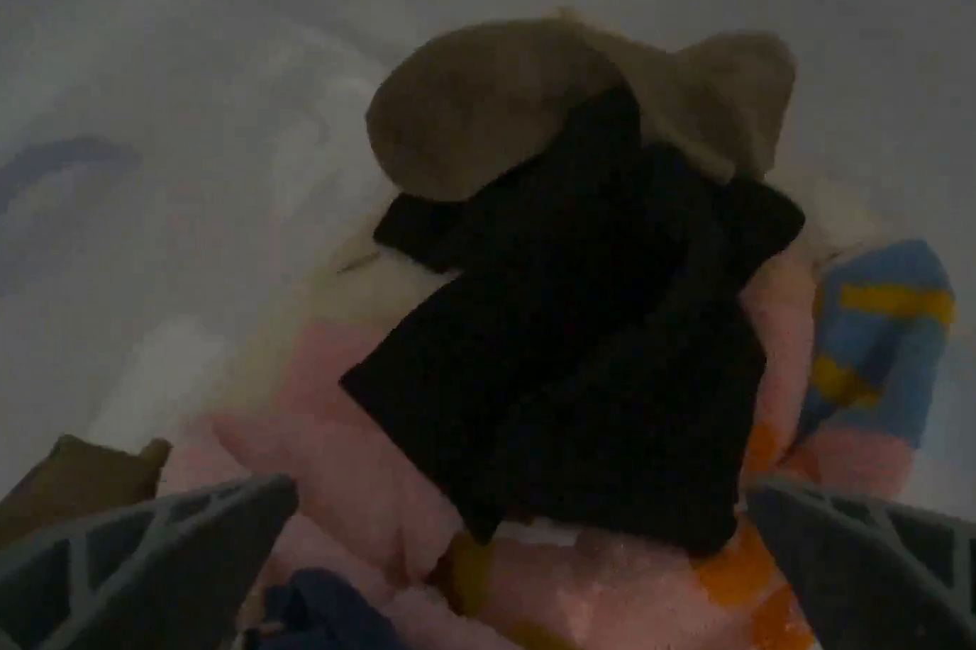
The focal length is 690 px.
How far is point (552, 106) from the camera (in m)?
0.283
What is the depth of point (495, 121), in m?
0.291
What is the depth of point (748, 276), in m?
0.254
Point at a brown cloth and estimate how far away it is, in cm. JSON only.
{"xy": [481, 98], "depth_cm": 28.8}
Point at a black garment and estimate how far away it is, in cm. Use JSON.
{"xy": [575, 380], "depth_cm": 21.2}
